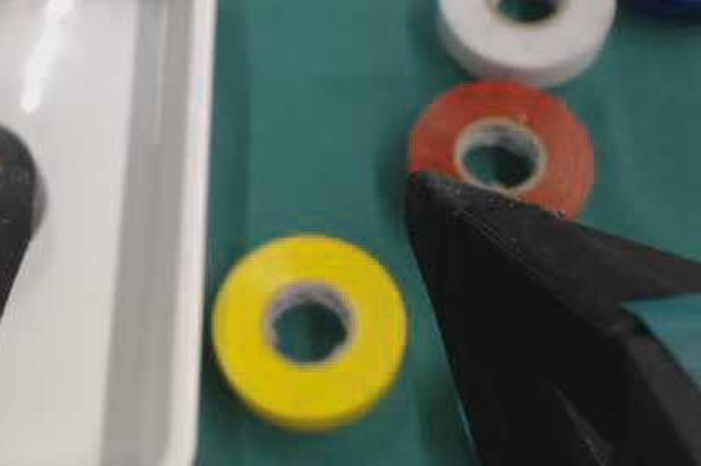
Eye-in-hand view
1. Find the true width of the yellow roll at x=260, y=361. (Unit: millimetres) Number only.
74
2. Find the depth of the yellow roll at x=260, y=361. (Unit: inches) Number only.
15.9
